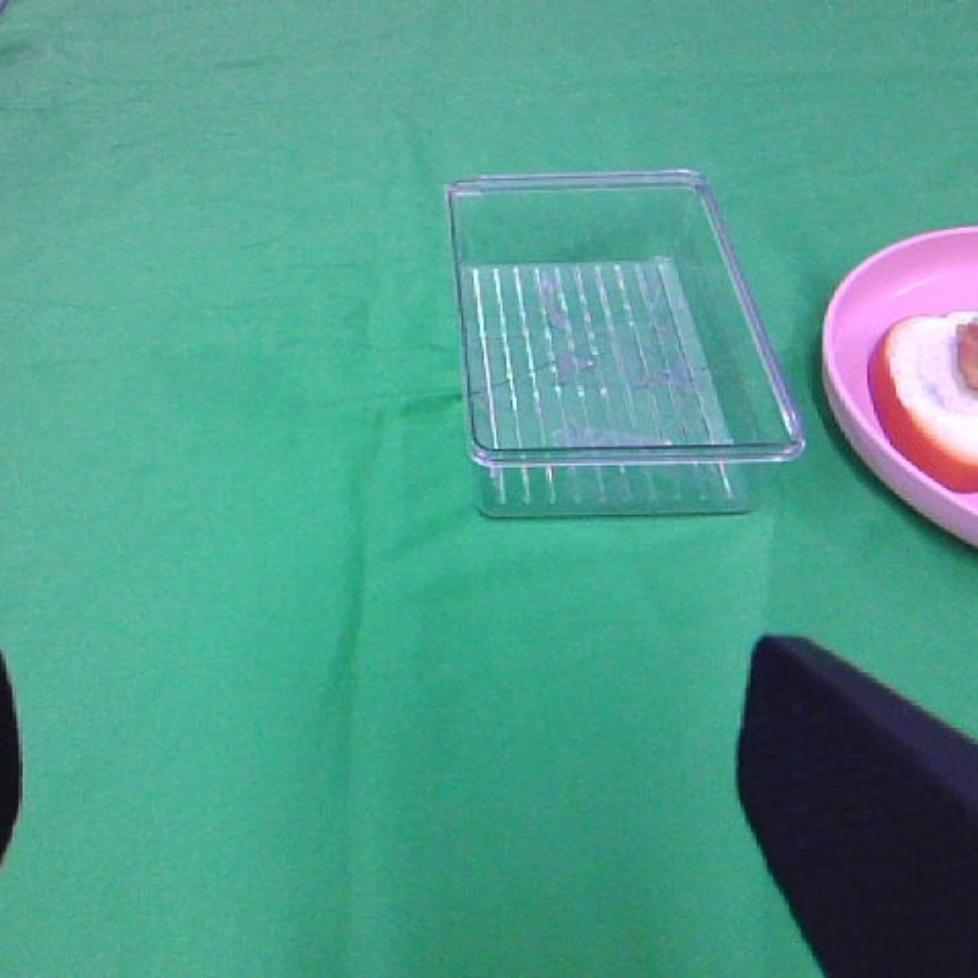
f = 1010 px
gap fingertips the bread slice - 0.41 meters
